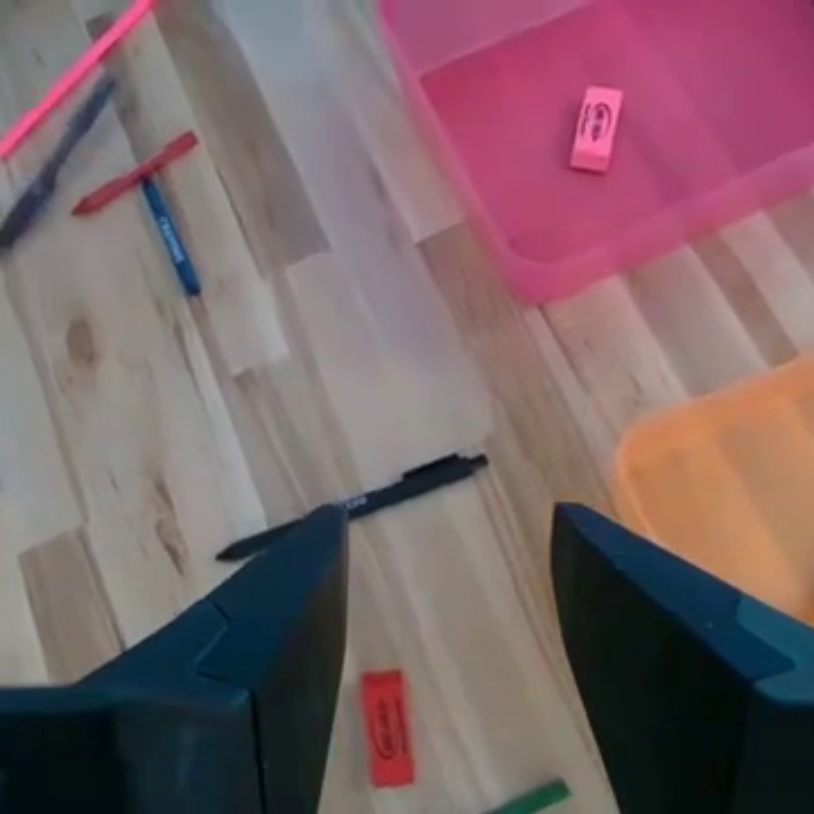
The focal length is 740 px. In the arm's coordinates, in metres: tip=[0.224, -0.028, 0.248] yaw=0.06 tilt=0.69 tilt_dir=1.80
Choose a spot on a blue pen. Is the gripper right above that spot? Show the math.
Blue pen: pixel (166, 227)
Going straight down, the gripper lands at: (485, 612)
Error right in the image ≈ -0.177 m
Error up in the image ≈ 0.218 m
Image right, in the arm's axes = (cos(yaw), sin(yaw)) = (cos(0.06), sin(0.06)) = (0.998, 0.060)
Image up, in the arm's axes = (-sin(yaw), cos(yaw)) = (-0.060, 0.998)
Move = error right × image right + error up × image up = -0.177 × (0.998, 0.060) + 0.218 × (-0.060, 0.998) = (-0.190, 0.207) m
New position = tip + move = (0.224, -0.028) + (-0.190, 0.207) = (0.034, 0.179) m
Distance to move = √((-0.190)² + 0.207²) = 0.281 m
Lined up (within 0.02 m)? 0.281 ≥ 0.02, so no
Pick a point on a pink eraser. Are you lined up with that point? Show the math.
Pink eraser: pixel (598, 116)
Going straight down, the gripper lands at: (485, 612)
Error right in the image ≈ 0.074 m
Error up in the image ≈ 0.271 m
Image right, in the arm's axes = (cos(yaw), sin(yaw)) = (cos(0.06), sin(0.06)) = (0.998, 0.060)
Image up, in the arm's axes = (-sin(yaw), cos(yaw)) = (-0.060, 0.998)
Move = error right × image right + error up × image up = 0.074 × (0.998, 0.060) + 0.271 × (-0.060, 0.998) = (0.058, 0.275) m
New position = tip + move = (0.224, -0.028) + (0.058, 0.275) = (0.282, 0.247) m
Distance to move = √(0.058² + 0.275²) = 0.281 m
Lined up (within 0.02 m)? 0.281 ≥ 0.02, so no
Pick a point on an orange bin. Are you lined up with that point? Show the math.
Orange bin: pixel (765, 471)
Going straight down, the gripper lands at: (485, 612)
Error right in the image ≈ 0.139 m
Error up in the image ≈ 0.067 m
Image right, in the arm's axes = (cos(yaw), sin(yaw)) = (cos(0.06), sin(0.06)) = (0.998, 0.060)
Image up, in the arm's axes = (-sin(yaw), cos(yaw)) = (-0.060, 0.998)
Move = error right × image right + error up × image up = 0.139 × (0.998, 0.060) + 0.067 × (-0.060, 0.998) = (0.135, 0.075) m
New position = tip + move = (0.224, -0.028) + (0.135, 0.075) = (0.359, 0.047) m
Distance to move = √(0.135² + 0.075²) = 0.154 m
Lined up (within 0.02 m)? 0.154 ≥ 0.02, so no
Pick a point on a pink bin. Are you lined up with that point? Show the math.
Pink bin: pixel (778, 89)
Going straight down, the gripper lands at: (485, 612)
Error right in the image ≈ 0.177 m
Error up in the image ≈ 0.286 m
Image right, in the arm's axes = (cos(yaw), sin(yaw)) = (cos(0.06), sin(0.06)) = (0.998, 0.060)
Image up, in the arm's axes = (-sin(yaw), cos(yaw)) = (-0.060, 0.998)
Move = error right × image right + error up × image up = 0.177 × (0.998, 0.060) + 0.286 × (-0.060, 0.998) = (0.159, 0.296) m
New position = tip + move = (0.224, -0.028) + (0.159, 0.296) = (0.383, 0.268) m
Distance to move = √(0.159² + 0.296²) = 0.336 m
Lined up (within 0.02 m)? 0.336 ≥ 0.02, so no
